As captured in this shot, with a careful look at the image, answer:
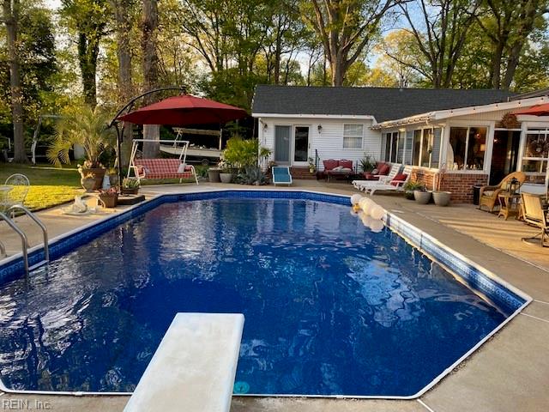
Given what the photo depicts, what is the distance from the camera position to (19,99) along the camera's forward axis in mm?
17781

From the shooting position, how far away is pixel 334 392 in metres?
3.10

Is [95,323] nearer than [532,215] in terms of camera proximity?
Yes

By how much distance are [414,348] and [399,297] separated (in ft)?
4.18

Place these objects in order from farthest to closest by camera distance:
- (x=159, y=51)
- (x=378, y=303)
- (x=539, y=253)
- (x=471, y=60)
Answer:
(x=471, y=60), (x=159, y=51), (x=539, y=253), (x=378, y=303)

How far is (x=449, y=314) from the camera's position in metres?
4.55

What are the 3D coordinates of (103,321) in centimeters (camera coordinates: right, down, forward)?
(-181, 122, 419)

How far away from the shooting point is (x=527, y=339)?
3426mm

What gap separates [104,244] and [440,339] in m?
5.83

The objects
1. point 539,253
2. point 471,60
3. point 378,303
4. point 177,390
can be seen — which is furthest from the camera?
point 471,60

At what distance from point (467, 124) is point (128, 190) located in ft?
31.2

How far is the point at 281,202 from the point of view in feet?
40.8

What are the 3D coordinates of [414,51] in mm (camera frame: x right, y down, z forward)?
(10987, -12062, 30969)

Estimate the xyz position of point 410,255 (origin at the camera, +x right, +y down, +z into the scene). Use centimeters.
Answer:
(237, 86, 689)

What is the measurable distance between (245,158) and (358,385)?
1240cm

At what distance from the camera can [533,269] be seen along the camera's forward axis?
5242mm

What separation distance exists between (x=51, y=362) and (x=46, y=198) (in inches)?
313

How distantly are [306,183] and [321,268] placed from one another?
969 centimetres

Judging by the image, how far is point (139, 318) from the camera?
14.1ft

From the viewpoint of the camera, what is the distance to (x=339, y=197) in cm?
1240

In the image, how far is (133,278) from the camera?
550 cm

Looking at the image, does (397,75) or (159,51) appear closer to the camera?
(159,51)

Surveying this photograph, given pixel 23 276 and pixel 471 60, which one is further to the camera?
pixel 471 60
